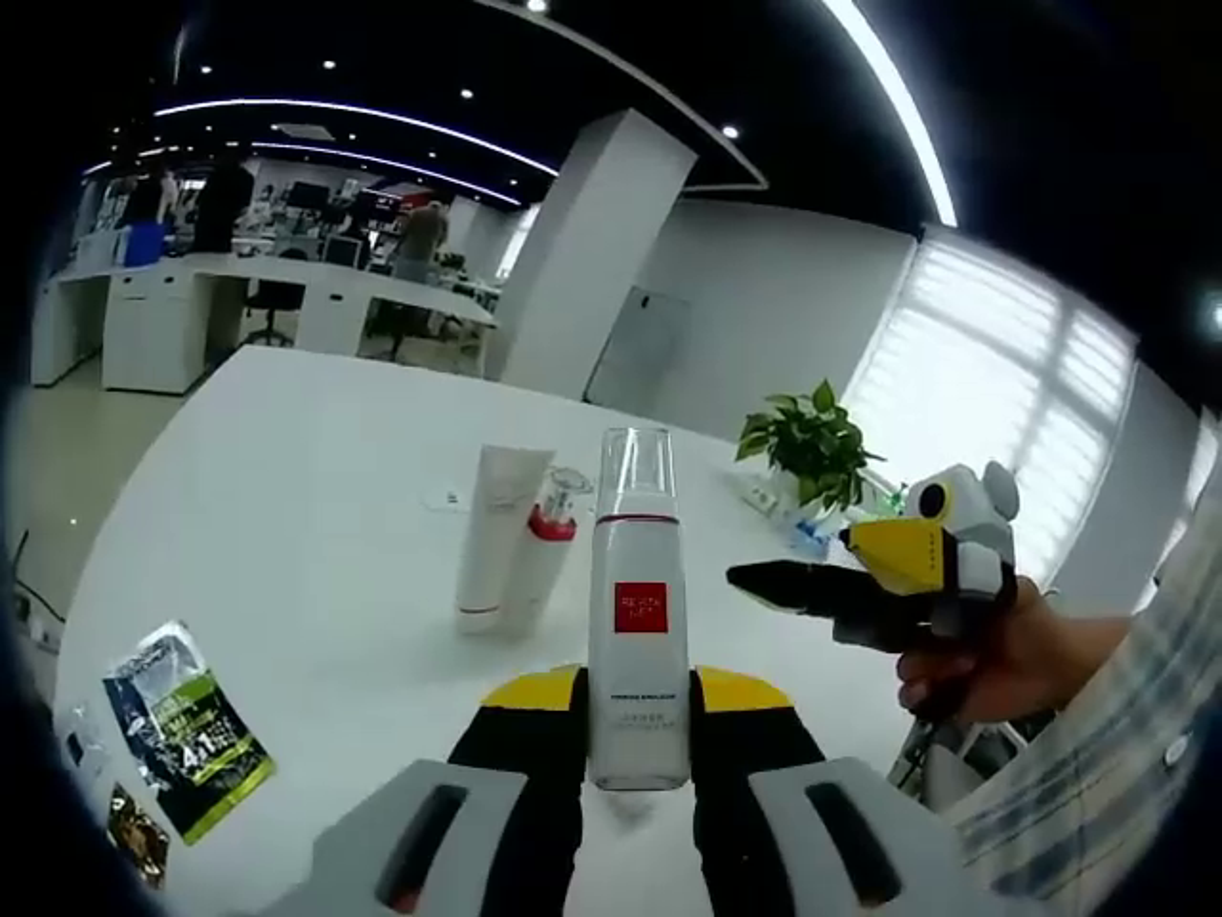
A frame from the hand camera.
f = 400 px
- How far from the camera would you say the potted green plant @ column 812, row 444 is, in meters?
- 0.90 m
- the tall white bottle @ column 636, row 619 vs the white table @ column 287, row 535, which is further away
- The white table
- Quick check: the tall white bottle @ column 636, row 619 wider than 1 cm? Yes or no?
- Yes
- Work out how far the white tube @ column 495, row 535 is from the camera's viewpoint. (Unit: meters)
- 0.29 m
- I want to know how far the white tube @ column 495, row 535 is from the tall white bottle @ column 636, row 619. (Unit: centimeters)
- 21 cm
